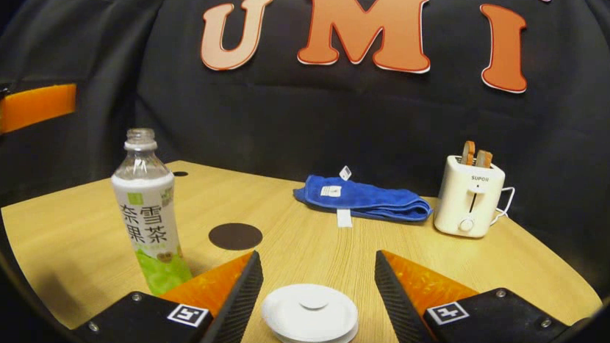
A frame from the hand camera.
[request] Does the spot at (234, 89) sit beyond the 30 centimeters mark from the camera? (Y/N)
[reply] Y
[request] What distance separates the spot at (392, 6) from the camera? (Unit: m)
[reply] ~0.463 meters
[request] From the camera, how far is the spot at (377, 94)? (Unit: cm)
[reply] ~56.9 centimeters
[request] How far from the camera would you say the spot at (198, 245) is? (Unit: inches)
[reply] ~13.5 inches
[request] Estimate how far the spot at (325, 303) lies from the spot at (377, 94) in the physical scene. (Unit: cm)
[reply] ~56.6 centimeters
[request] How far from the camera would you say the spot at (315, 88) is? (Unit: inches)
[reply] ~24.5 inches
